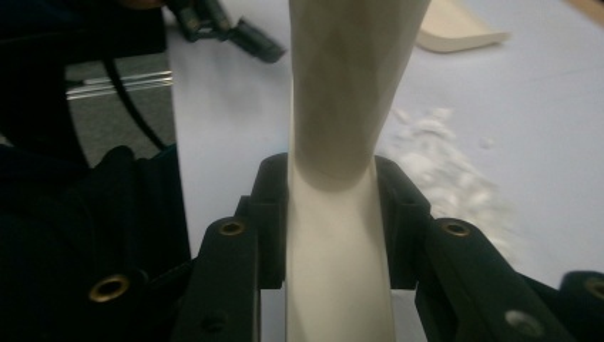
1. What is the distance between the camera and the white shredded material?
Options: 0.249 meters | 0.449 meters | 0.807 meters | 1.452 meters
0.249 meters
